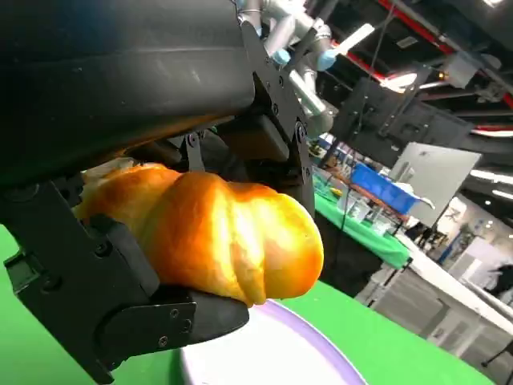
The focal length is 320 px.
Looking at the blue bin located at (365, 178), how wide is it? Roughly 7.1 cm.
What would a ruler say the blue bin located at (365, 178) is, lengthwise? Roughly 23.0 cm.
Depth of the blue bin located at (365, 178) from the viewer? Roughly 109.4 cm.
